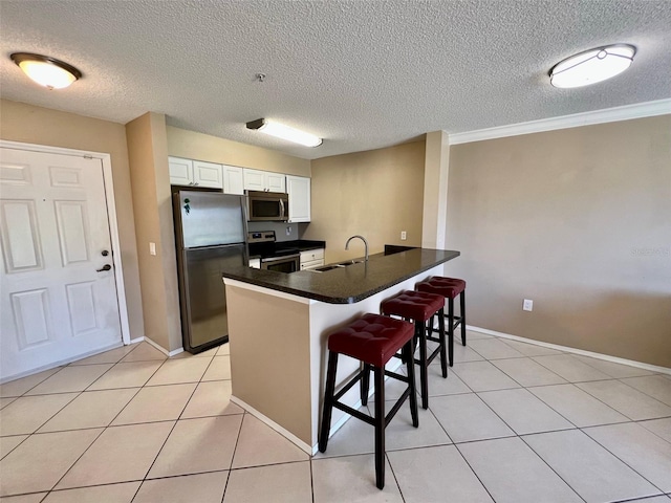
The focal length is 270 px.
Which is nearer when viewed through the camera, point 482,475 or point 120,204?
point 482,475

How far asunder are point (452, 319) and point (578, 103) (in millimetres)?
2053

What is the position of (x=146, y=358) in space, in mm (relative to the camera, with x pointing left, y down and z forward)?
(1824, 1036, 2602)

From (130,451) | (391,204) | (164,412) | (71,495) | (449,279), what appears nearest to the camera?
(71,495)

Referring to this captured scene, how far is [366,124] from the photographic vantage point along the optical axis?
8.80 feet

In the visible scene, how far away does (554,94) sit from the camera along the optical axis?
2.03 meters

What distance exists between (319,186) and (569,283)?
336 cm

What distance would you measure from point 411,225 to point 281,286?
2.49 meters

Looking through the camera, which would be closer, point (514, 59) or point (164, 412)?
point (514, 59)

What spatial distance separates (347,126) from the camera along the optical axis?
2.74m

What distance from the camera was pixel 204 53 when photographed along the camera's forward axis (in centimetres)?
152

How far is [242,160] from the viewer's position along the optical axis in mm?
3418

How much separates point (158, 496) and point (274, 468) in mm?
551

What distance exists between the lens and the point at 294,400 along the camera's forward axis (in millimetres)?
1606

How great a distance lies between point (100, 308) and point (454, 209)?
154 inches

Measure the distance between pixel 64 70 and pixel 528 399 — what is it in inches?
150

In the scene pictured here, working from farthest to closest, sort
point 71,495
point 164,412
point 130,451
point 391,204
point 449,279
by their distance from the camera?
point 391,204
point 449,279
point 164,412
point 130,451
point 71,495

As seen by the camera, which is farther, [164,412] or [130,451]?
[164,412]

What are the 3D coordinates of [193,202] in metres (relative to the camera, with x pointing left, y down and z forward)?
(1.34, -0.46, 2.54)

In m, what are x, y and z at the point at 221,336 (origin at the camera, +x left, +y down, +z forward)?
(1.23, 0.93, 2.92)

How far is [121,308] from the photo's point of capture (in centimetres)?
282

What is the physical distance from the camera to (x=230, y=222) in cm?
284

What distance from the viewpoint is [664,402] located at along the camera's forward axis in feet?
6.47
